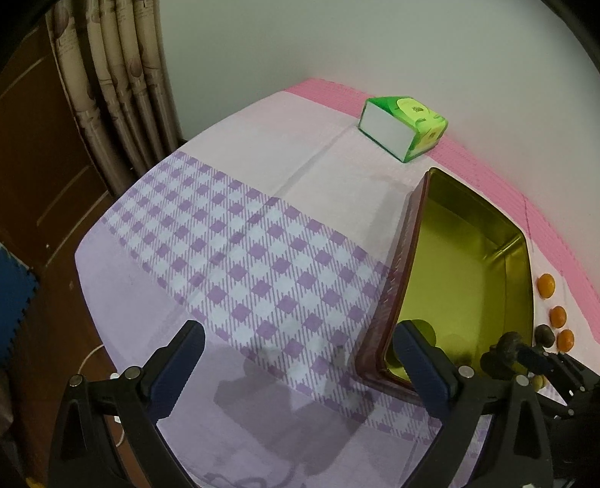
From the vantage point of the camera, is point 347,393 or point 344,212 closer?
point 347,393

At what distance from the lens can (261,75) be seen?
528 millimetres

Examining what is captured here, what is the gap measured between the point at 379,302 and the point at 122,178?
1069mm

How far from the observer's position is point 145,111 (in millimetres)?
684

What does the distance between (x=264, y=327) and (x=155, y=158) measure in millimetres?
1057

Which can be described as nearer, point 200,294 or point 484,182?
point 200,294

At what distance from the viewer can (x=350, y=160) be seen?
289mm

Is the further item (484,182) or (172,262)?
(484,182)

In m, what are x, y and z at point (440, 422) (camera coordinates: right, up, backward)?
(0.128, -0.158, -0.137)

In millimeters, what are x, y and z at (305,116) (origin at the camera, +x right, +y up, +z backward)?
(9, 208, -342)

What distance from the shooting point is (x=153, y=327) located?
0.161 m

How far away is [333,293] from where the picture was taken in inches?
7.62

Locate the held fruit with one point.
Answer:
(506, 351)

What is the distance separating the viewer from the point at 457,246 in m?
0.237

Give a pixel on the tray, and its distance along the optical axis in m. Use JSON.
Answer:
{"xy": [471, 256], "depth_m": 0.233}

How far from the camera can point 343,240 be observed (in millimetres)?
221

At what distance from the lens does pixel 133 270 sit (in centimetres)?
18.4

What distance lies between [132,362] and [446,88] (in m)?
0.629

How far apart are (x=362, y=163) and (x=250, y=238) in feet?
0.589

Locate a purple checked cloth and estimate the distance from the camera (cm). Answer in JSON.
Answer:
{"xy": [244, 256], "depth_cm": 20.3}
